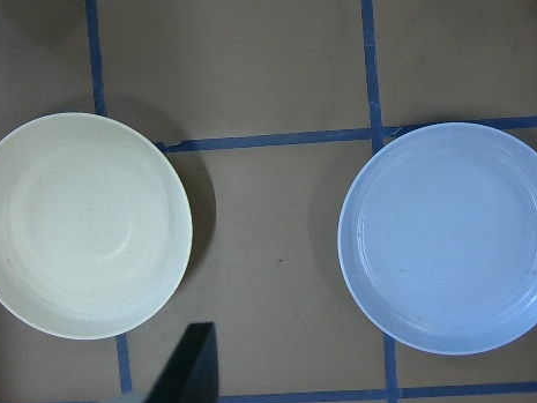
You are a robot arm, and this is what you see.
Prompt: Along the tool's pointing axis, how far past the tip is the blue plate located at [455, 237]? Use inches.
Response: Roughly 12 inches ahead of the tips.

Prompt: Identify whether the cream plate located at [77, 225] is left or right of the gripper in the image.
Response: Left.

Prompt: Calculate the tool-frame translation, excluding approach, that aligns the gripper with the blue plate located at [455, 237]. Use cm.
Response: To center the blue plate located at [455, 237] on the tool axis, the gripper moves 9 centimetres right and 6 centimetres down.

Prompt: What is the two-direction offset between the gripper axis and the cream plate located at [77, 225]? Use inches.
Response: It's 10 inches left and 2 inches down in the gripper's frame.

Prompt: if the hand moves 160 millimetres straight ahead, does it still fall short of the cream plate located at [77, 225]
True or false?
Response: True.

